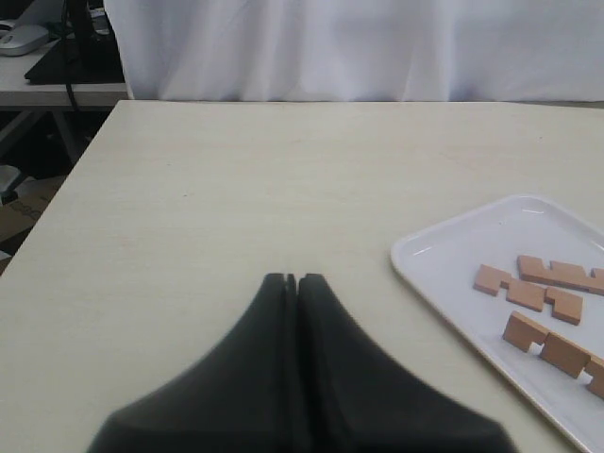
Compare point column 335, row 267 with point column 536, row 84: which one is closer to the camera?
Answer: Point column 335, row 267
Estimate the true distance between point column 335, row 267 and point column 453, row 81. Report lengths in centimeters.
Answer: 39.7 centimeters
Am I right that point column 239, row 33 is closer to the camera than point column 235, row 188, or not? Reply YES or NO.
Answer: NO
Now determine: point column 97, row 409 or point column 453, row 81, which is farther from the camera?
Answer: Point column 453, row 81
